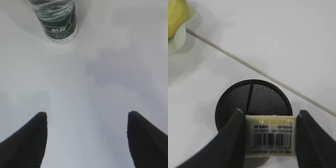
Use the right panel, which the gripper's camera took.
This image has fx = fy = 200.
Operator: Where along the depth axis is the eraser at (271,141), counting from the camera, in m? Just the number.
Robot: 0.113
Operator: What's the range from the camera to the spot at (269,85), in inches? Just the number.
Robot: 9.5
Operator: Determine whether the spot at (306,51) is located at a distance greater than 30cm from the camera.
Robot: yes
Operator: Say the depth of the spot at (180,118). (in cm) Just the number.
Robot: 31.7
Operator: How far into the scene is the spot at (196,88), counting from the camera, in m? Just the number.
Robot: 0.345
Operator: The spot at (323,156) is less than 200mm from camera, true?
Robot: yes
